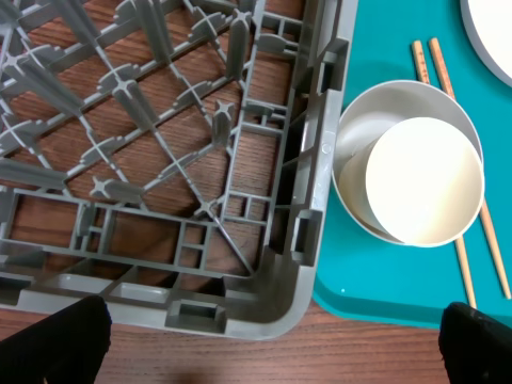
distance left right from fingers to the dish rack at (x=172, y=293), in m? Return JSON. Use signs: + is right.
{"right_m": -0.058}
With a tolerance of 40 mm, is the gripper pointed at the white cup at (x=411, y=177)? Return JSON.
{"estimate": false}
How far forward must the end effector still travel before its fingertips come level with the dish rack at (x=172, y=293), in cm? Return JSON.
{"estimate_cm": 8.0}
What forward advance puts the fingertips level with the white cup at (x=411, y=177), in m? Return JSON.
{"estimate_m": 0.118}
